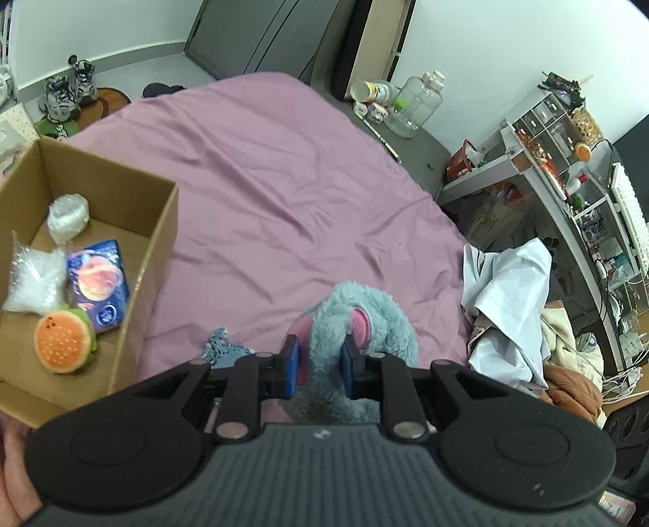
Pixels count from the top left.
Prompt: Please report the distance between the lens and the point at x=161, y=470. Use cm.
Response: Approx. 4.3cm

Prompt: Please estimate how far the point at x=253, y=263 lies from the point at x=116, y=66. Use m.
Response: Approx. 1.352m

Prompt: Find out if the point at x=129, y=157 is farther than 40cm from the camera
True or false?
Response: False

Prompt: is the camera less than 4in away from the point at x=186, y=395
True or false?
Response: True

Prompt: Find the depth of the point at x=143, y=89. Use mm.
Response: Approx. 921mm

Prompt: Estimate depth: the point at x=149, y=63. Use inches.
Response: Approx. 39.4in

